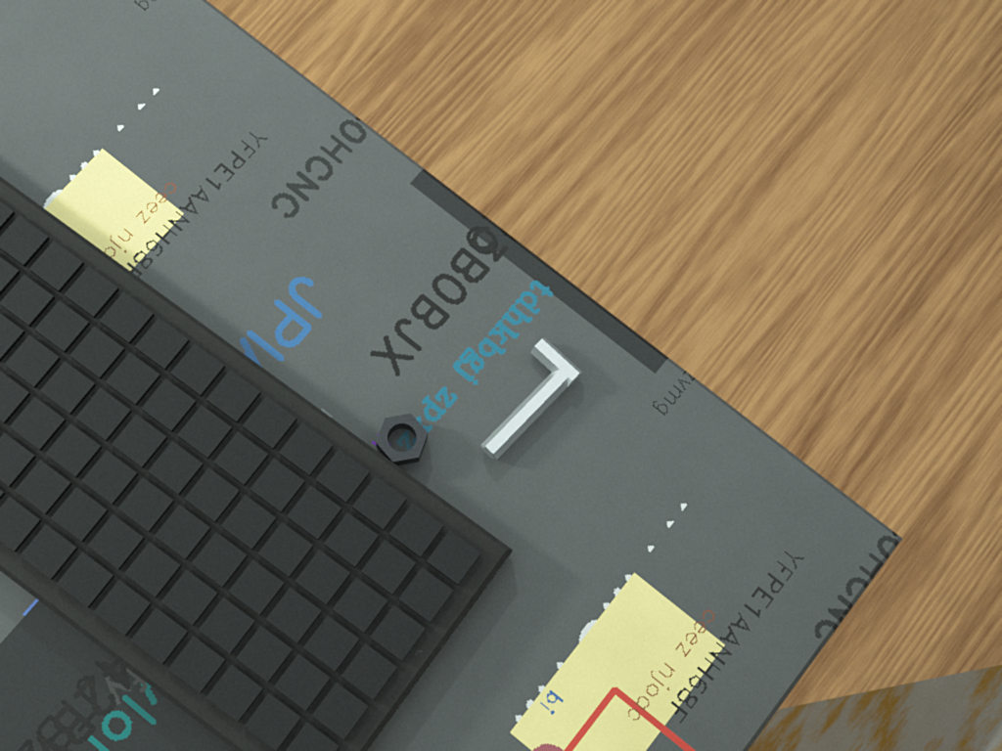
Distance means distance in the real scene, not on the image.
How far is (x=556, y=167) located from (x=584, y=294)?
41.34 inches

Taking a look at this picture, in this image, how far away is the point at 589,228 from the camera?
5.548 feet

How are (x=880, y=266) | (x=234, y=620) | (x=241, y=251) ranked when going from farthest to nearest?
(x=880, y=266) > (x=241, y=251) > (x=234, y=620)

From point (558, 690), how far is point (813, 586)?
0.385 feet

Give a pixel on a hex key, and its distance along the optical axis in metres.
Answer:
(535,399), 0.653 metres

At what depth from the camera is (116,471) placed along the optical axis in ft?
2.057

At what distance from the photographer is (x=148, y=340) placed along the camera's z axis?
0.642 m

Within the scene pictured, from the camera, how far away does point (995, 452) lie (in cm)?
165.0

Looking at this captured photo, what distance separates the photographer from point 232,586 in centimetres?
61.8

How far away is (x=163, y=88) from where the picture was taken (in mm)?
690

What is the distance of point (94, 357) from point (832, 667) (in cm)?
111.6

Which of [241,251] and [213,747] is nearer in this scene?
[213,747]

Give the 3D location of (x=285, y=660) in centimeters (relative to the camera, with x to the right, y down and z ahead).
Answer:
(-8.7, 11.4, 61.4)

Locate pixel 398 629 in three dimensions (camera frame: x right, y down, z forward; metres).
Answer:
(-0.041, 0.102, 0.617)

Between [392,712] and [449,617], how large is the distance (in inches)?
1.73

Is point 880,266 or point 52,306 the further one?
point 880,266

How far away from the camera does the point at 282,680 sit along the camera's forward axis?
0.609 m

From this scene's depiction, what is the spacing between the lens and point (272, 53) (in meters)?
0.698
